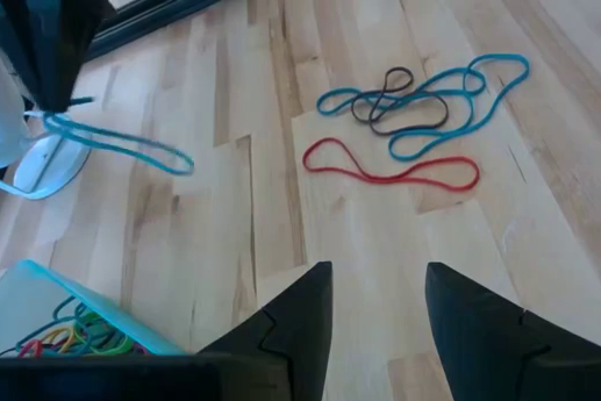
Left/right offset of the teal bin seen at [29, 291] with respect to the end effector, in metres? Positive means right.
-0.261
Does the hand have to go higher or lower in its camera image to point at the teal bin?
down
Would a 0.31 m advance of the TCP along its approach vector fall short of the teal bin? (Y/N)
N
